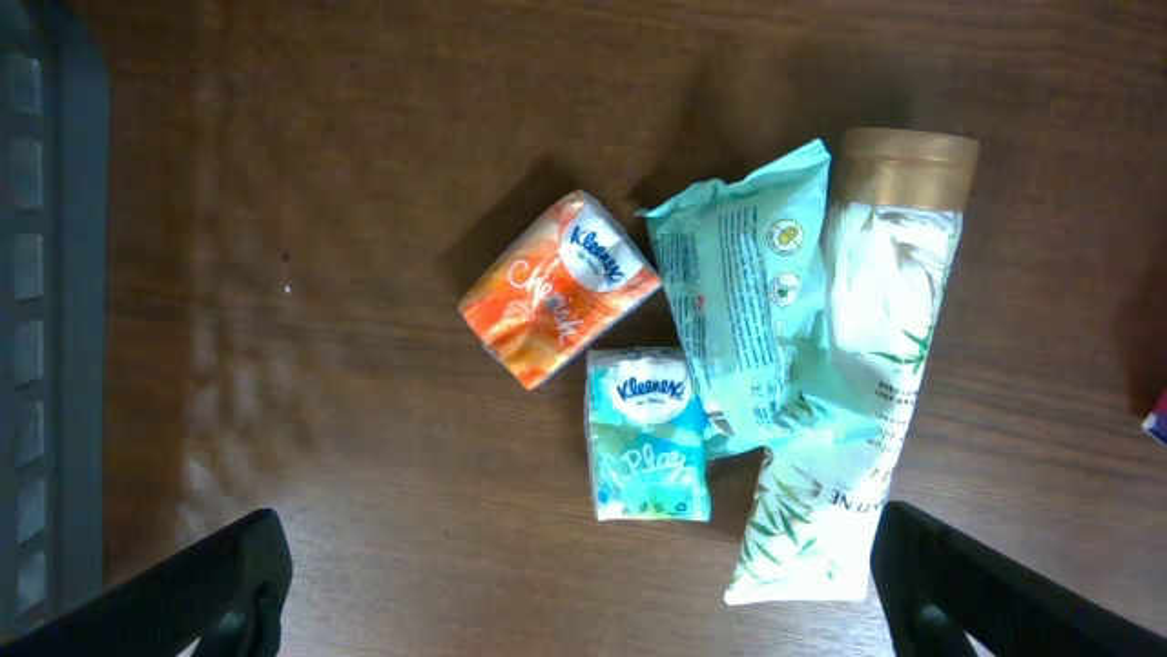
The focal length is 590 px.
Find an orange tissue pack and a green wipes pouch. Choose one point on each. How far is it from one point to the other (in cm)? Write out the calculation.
Orange tissue pack: at (560, 291), depth ≈ 25.1 cm
Green wipes pouch: at (748, 291), depth ≈ 22.4 cm
Offset in the image plane ≈ 7.2 cm
Depth offset = 25.1 − 22.4 = 2.7 cm
Distance = √(offset in the image plane² + depth offset²) = √(7.2² + 2.7²) = 7.7 cm
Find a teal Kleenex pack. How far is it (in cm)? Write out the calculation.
Location: (650, 438)
Edge pixels: (640, 347), (651, 518)
Size in the image = √((651 − 640)² + (518 − 347)²) = 171 px
True size ≈ 7.6 cm
Depth = focal length × true size ÷ size in the image = 590 × 7.6 ÷ 171 = 26.2 cm
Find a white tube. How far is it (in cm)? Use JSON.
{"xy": [857, 402], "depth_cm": 22.7}
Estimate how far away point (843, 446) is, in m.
0.235
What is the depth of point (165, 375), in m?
0.299
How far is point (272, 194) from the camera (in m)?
0.278
